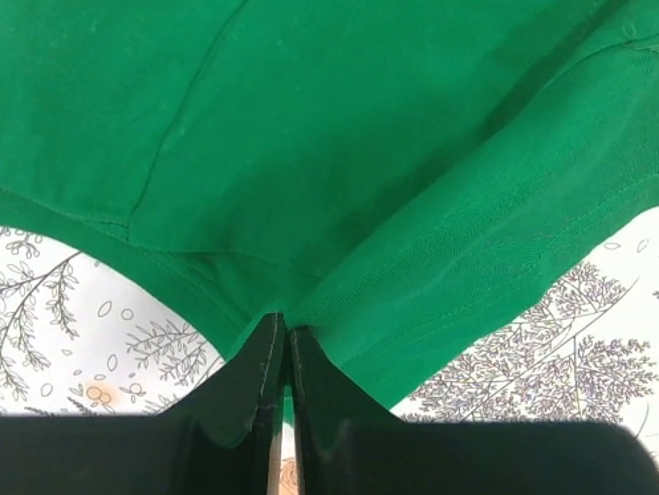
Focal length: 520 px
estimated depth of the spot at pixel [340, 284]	15.3 cm.
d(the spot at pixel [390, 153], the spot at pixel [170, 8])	9.9 cm.
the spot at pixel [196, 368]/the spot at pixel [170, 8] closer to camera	The spot at pixel [170, 8].
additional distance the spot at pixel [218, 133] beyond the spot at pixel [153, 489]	17.7 cm.
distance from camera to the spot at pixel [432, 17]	19.0 cm.
